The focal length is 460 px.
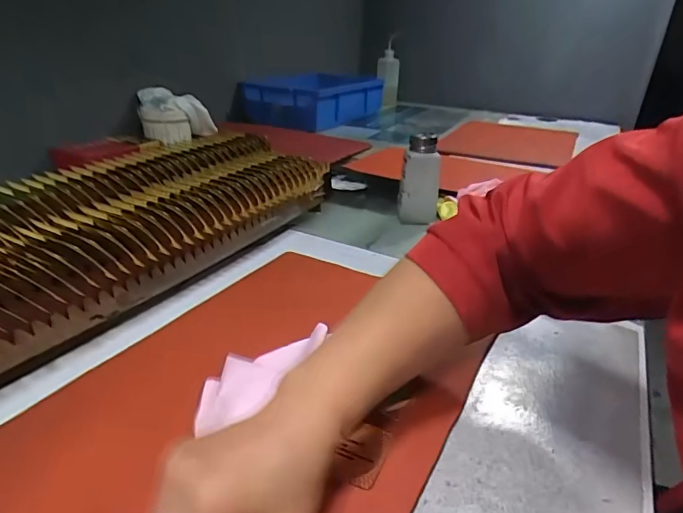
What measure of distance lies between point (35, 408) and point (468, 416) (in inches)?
12.24

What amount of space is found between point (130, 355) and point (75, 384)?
0.149 feet

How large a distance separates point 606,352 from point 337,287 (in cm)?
26.1

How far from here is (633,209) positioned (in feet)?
0.776

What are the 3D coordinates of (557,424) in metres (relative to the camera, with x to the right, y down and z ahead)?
(0.159, 0.124, 0.341)

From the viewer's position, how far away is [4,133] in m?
0.940

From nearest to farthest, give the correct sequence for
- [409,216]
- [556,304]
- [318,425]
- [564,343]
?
[318,425]
[556,304]
[564,343]
[409,216]

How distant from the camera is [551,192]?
27.9 centimetres

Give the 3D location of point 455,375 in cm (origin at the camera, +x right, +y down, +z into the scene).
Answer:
(9.2, 9.6, 37.3)

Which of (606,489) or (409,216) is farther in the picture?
(409,216)

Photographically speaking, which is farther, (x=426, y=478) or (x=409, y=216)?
(x=409, y=216)

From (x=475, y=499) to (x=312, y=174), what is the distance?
17.90 inches

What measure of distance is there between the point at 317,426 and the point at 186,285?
305mm

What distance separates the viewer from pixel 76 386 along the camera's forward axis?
0.346 meters

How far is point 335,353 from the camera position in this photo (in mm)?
276

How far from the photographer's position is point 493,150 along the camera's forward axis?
47.48 inches

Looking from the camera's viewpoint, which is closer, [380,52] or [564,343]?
[564,343]

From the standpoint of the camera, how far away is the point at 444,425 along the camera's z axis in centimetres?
33.1

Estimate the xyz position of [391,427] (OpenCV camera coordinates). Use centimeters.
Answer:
(3.5, 12.0, 32.2)

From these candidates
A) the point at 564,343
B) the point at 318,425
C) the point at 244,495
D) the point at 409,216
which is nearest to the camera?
the point at 244,495

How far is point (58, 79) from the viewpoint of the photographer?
90.7cm

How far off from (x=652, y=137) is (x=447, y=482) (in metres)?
0.233

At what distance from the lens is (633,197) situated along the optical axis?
23.6 cm
